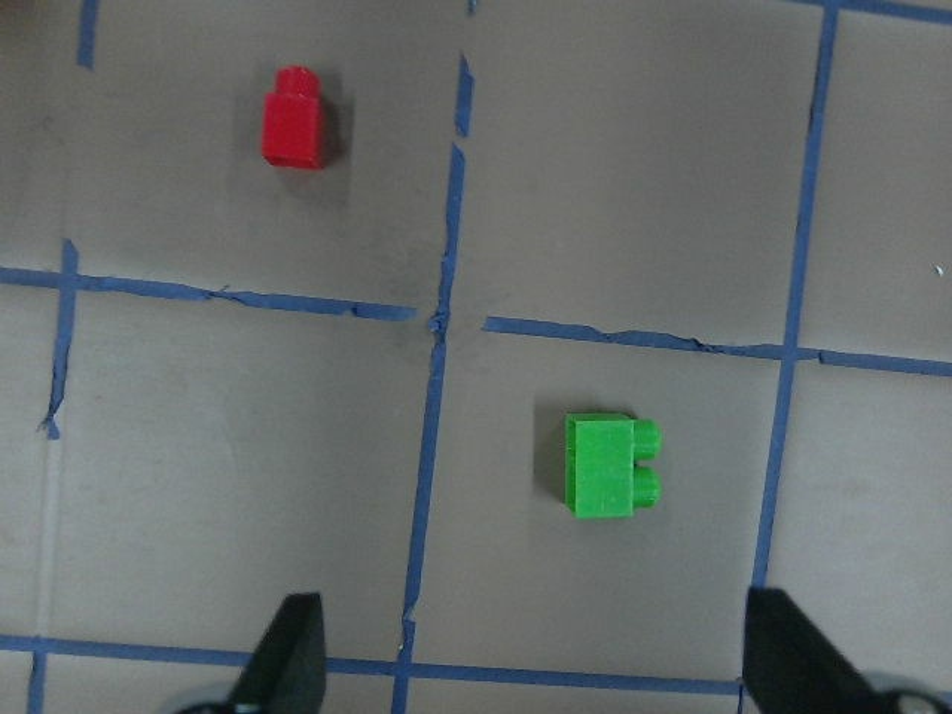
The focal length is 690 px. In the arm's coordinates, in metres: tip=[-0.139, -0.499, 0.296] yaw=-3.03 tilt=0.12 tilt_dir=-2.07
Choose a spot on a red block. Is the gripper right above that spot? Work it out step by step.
Red block: pixel (292, 134)
Going straight down, the gripper lands at: (467, 439)
Error right in the image ≈ -0.103 m
Error up in the image ≈ 0.190 m
Image right, in the arm's axes = (cos(yaw), sin(yaw)) = (cos(-3.03), sin(-3.03)) = (-0.994, -0.111)
Image up, in the arm's axes = (-sin(yaw), cos(yaw)) = (0.111, -0.994)
Move = error right * image right + error up * image up = -0.103 * (-0.994, -0.111) + 0.190 * (0.111, -0.994) = (0.123, -0.177) m
New position = tip + move = (-0.139, -0.499) + (0.123, -0.177) = (-0.016, -0.676) m
Distance to move = sqrt(0.123^2 + (-0.177)^2) = 0.216 m
Lined up (within 0.02 m)? 0.216 >= 0.02, so no
